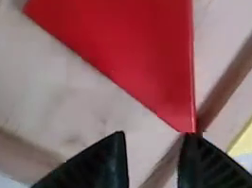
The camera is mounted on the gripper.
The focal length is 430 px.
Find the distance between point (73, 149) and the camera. Around 15.9 centimetres.
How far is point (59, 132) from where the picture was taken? Looks like 15.6 centimetres.
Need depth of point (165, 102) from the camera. Estimated at 14.1 centimetres.
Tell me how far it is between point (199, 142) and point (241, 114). Around 2.8 centimetres, point to point.
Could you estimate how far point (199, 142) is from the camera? It's 12.0 centimetres away.
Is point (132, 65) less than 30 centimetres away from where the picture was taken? yes
